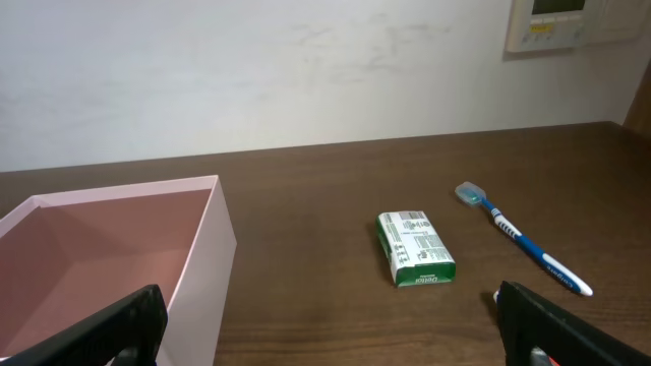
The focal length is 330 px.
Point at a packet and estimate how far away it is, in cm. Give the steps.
Position in the image: (414, 247)
Opposite edges: (387, 257), (440, 239)
Apparent span = sqrt((440 - 387)^2 + (257 - 239)^2) = 56 px
True span ≈ 5.7 cm
Distance = focal length * true span / apparent span = 330 * 5.7 / 56 = 33.6 cm
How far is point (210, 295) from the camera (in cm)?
27.3
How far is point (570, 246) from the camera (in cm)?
34.3
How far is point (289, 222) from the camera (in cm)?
41.9
